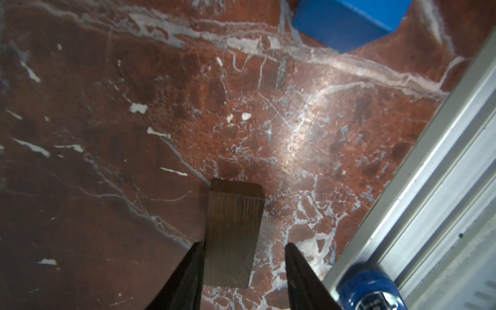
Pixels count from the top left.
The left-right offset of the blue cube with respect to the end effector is 4cm to the right.
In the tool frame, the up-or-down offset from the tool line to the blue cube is 10cm up.
